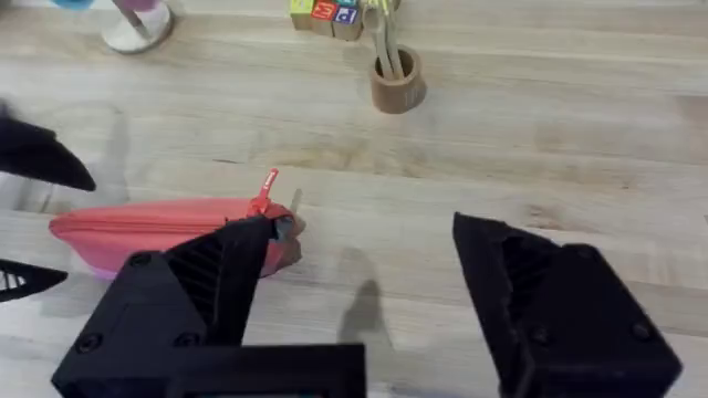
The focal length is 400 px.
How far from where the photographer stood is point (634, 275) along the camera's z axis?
1.327 ft

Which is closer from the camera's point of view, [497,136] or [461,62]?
[497,136]

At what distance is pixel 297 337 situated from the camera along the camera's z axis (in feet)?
1.349

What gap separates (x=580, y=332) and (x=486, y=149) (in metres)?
0.383

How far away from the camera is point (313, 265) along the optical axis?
0.436 m

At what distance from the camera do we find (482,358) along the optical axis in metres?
0.389

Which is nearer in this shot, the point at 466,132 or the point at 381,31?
the point at 381,31

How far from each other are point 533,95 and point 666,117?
147mm

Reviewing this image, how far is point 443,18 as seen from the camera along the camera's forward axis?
54.4 cm

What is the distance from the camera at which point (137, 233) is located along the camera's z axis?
0.378 m

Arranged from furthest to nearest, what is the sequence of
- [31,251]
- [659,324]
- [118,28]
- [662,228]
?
1. [118,28]
2. [31,251]
3. [662,228]
4. [659,324]

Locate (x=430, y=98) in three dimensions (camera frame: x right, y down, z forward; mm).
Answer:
(89, -117, 500)

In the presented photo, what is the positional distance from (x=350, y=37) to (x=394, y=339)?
382mm

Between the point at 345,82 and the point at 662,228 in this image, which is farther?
the point at 345,82

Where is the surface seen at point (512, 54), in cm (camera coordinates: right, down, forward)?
(19.5, -17.6, 51.3)

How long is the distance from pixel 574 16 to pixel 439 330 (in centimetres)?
43.7

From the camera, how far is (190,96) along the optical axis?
532mm

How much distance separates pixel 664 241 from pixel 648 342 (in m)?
0.393

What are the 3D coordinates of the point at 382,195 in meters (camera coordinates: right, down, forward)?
(0.026, 0.002, 0.459)

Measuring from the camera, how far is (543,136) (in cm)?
46.8

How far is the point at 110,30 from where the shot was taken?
578 mm

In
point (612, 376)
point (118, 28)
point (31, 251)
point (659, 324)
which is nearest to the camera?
point (612, 376)

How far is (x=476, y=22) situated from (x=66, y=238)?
53.8cm
